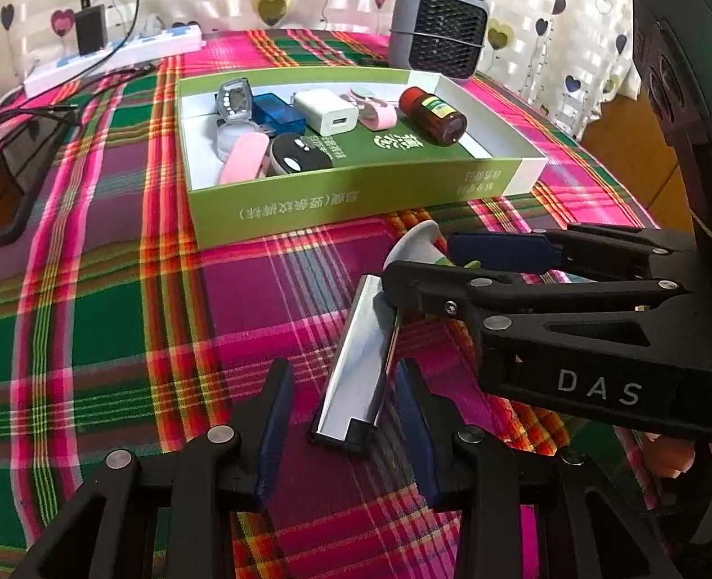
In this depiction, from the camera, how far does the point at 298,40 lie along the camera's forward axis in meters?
0.401

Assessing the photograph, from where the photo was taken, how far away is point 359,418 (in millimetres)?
113

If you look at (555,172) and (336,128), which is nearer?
(336,128)

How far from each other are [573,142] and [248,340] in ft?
1.508

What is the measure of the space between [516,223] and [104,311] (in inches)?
9.61

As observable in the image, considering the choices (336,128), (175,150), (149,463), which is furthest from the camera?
(336,128)

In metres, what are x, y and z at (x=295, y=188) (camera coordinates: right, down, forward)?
(-0.026, -0.044, 0.147)

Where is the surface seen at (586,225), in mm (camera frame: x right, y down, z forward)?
(118, -31, 147)

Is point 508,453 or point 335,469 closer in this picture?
point 508,453

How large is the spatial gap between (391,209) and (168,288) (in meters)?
0.123

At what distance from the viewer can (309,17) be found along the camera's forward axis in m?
0.439

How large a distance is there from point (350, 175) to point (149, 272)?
0.104 meters

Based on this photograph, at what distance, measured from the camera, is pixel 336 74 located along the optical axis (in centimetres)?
24.5

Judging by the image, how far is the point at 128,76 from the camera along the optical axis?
0.891ft

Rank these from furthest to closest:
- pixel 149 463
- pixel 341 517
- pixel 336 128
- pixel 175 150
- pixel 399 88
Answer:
pixel 399 88 > pixel 336 128 > pixel 175 150 > pixel 341 517 > pixel 149 463

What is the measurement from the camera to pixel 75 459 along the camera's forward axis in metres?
0.086

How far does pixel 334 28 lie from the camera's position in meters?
0.472

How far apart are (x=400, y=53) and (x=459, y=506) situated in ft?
1.290

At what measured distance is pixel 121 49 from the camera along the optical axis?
0.907 feet

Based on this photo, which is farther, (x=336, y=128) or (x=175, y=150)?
(x=336, y=128)

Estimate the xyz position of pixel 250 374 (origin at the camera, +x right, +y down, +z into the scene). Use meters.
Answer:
(-0.039, 0.032, 0.124)

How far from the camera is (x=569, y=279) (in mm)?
193

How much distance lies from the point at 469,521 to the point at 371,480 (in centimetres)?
6.2
